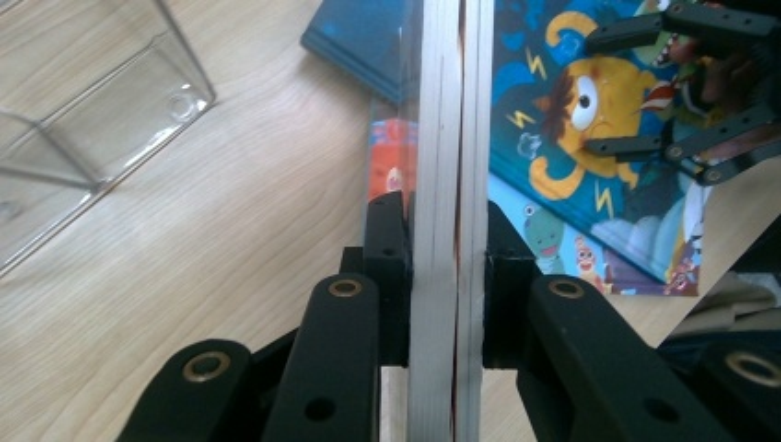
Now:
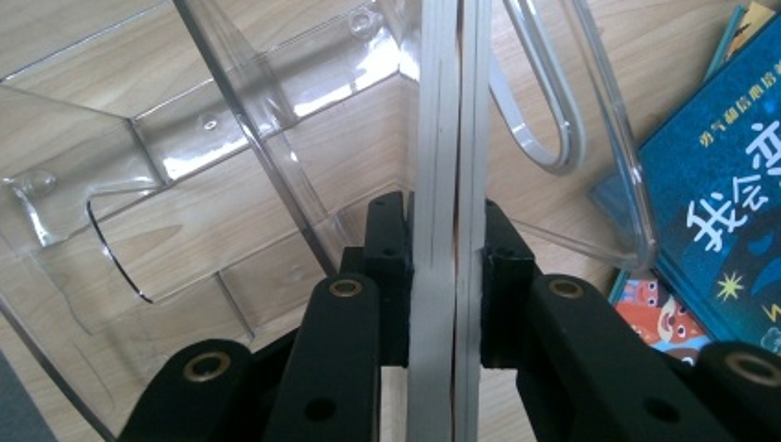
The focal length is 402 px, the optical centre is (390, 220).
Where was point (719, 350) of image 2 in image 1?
on the gripper
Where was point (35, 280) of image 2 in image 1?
out of view
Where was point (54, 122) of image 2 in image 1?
out of view
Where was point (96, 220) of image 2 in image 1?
out of view
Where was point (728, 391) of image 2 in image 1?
on the gripper
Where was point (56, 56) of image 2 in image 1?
out of view
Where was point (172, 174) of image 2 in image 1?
out of view
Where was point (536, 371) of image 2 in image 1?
on the gripper
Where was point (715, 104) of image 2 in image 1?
out of view
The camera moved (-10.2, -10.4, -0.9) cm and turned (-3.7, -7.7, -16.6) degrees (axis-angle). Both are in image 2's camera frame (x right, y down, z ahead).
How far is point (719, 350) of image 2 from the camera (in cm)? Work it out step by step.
Same point in image 1: it moves with the camera, so can't triangulate
Depth by eye ≈ 6.1 cm
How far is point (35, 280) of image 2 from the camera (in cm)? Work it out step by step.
Same point in image 1: out of view, so can't triangulate
Depth by eye ≈ 22.7 cm
